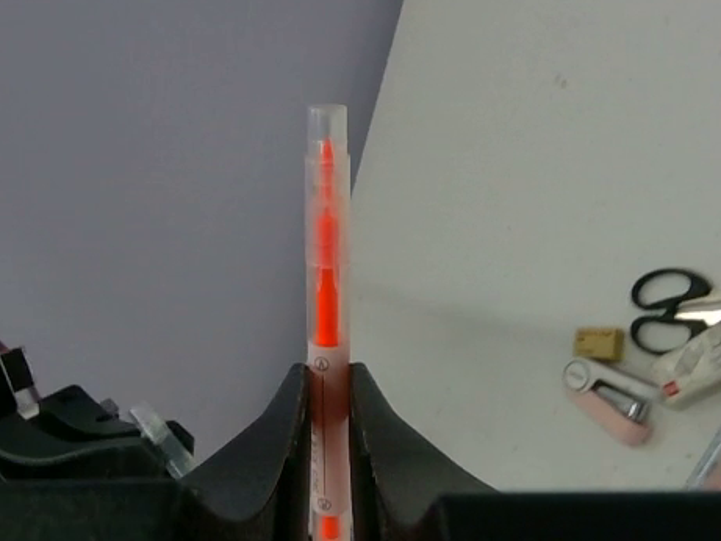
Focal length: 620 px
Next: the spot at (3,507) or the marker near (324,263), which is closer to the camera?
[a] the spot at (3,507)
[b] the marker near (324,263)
[a]
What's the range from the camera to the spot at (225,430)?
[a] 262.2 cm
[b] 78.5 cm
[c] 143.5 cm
[b]
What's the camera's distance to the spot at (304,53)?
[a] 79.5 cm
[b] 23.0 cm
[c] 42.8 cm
[a]
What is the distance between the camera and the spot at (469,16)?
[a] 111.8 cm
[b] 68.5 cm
[b]
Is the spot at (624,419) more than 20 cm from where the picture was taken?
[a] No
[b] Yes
[b]
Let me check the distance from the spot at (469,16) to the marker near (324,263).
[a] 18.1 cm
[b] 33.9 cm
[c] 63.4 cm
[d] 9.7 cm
[c]
